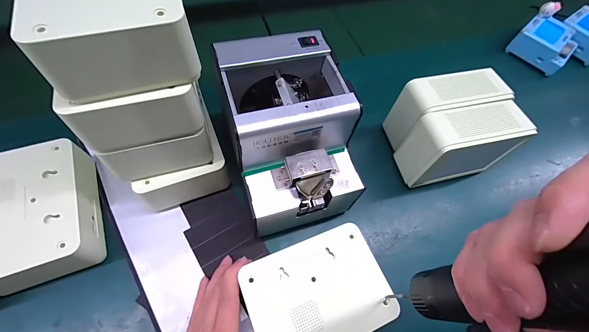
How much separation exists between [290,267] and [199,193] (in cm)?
15.2

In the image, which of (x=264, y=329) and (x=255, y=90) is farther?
(x=255, y=90)

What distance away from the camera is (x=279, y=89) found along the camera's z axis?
0.977 ft

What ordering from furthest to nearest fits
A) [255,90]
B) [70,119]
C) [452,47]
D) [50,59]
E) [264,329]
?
[452,47], [255,90], [264,329], [70,119], [50,59]

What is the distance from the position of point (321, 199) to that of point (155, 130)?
0.176 metres

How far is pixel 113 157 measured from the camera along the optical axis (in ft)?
0.902

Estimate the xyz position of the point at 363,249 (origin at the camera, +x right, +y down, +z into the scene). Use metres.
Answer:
(0.073, 0.090, 0.302)

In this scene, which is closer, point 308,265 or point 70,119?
point 70,119

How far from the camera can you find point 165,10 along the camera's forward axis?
19.3cm

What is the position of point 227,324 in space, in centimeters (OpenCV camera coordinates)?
(-6.1, 14.5, 25.8)

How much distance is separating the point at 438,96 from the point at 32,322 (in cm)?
51.0

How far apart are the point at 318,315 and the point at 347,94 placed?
216 mm

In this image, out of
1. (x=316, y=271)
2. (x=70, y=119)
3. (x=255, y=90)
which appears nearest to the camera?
(x=70, y=119)

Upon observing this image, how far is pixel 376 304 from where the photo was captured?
27.5cm

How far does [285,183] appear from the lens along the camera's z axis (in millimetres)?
300

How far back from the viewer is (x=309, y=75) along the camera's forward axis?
0.333 meters

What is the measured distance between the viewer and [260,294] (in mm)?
274

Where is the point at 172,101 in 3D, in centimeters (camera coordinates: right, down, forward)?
(-10.1, -5.4, 23.4)

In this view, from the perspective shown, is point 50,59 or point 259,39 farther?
point 259,39

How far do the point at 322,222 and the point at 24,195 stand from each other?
0.328m

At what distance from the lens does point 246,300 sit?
0.269 m

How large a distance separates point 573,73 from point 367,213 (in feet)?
1.912

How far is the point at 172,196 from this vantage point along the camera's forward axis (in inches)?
13.30
